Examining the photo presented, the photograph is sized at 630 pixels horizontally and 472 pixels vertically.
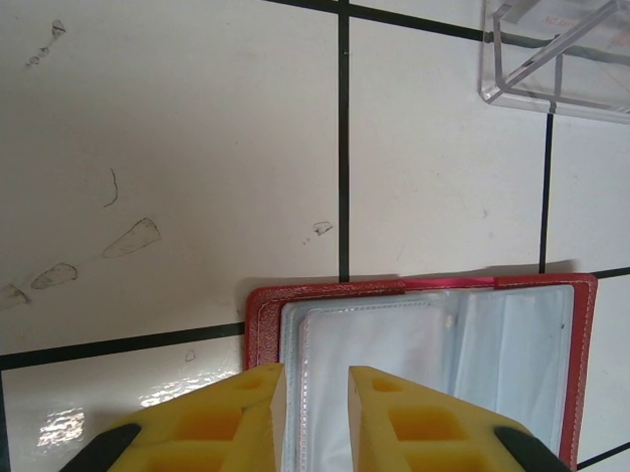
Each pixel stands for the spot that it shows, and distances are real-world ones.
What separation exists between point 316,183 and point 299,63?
3.7 cm

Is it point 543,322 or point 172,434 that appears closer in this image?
point 172,434

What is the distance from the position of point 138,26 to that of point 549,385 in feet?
0.68

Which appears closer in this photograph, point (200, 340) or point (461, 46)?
point (200, 340)

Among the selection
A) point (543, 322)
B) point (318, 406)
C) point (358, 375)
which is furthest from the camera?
point (543, 322)

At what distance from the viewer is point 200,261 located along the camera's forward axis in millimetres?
116

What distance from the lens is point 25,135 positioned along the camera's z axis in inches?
3.78

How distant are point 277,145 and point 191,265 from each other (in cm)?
4.5

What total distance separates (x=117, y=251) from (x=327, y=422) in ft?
0.28

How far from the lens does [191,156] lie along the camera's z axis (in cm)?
11.2

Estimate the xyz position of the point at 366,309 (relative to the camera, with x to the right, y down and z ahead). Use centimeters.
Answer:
(1.7, 2.5, 13.4)

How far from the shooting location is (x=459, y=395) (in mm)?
155

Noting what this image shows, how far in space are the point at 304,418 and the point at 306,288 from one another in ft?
0.15

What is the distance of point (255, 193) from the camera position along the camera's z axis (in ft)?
0.40

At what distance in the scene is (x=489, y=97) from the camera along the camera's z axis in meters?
0.15

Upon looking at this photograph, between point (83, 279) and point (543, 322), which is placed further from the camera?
point (543, 322)

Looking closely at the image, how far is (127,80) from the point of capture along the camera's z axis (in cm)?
10.4

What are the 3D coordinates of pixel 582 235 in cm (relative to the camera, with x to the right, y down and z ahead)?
(12.6, 0.0, 18.6)

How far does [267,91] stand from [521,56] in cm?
10.8

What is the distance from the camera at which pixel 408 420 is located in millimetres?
70

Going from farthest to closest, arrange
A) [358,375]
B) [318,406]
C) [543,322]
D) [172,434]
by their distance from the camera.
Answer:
[543,322]
[318,406]
[358,375]
[172,434]

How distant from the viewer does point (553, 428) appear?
0.591 feet

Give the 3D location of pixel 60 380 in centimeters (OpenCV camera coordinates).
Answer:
(-6.8, 3.8, 10.4)
